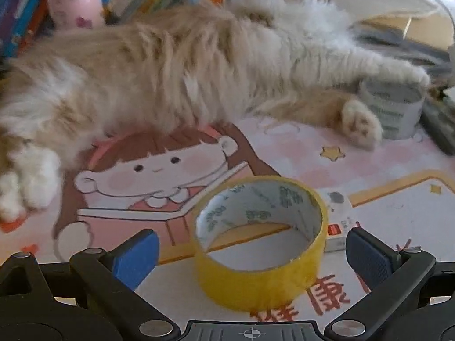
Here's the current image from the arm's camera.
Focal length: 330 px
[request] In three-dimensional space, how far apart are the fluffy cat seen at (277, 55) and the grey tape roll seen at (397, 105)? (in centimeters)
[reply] 14.3
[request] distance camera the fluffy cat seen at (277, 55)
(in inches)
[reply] 14.1
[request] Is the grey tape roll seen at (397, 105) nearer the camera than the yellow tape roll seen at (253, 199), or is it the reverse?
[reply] yellow tape roll
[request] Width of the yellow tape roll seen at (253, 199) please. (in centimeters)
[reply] 7.7
